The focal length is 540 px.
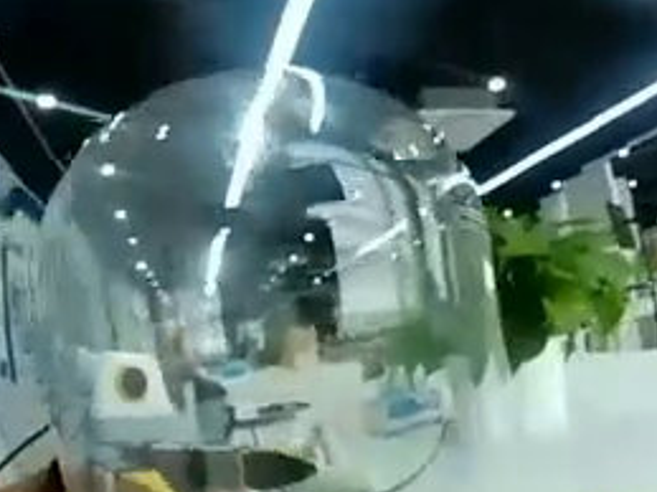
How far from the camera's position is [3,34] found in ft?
8.801

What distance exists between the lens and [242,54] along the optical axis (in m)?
3.226

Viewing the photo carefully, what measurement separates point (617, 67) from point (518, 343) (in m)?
3.735

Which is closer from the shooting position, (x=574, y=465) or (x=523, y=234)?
(x=574, y=465)

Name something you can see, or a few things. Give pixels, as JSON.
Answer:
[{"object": "clear dome cover", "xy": [262, 303]}]

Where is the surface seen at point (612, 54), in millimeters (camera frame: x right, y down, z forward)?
(2040, -1393, 3331)

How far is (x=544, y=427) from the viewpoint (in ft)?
2.200

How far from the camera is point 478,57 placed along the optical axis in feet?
11.388

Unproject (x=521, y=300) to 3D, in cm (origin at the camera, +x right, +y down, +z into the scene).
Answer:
(23.2, 6.5, 61.9)

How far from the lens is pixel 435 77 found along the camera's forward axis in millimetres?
3704

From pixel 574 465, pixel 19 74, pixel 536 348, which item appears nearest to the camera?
pixel 574 465

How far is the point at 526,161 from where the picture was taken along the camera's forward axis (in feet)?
15.876

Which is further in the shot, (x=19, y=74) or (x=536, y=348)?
(x=19, y=74)

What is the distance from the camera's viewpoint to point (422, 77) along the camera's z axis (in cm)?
372.4

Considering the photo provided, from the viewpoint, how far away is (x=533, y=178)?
506.9cm

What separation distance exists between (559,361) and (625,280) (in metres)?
0.142

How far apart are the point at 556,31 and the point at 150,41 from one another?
2.607 m

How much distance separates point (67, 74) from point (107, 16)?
68.4 centimetres
